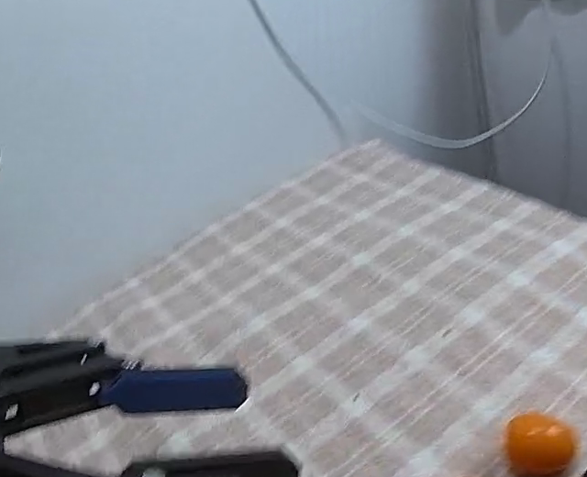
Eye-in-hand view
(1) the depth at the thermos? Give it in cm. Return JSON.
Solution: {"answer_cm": null}
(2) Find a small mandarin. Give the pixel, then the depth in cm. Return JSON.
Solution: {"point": [540, 444], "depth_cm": 18.3}
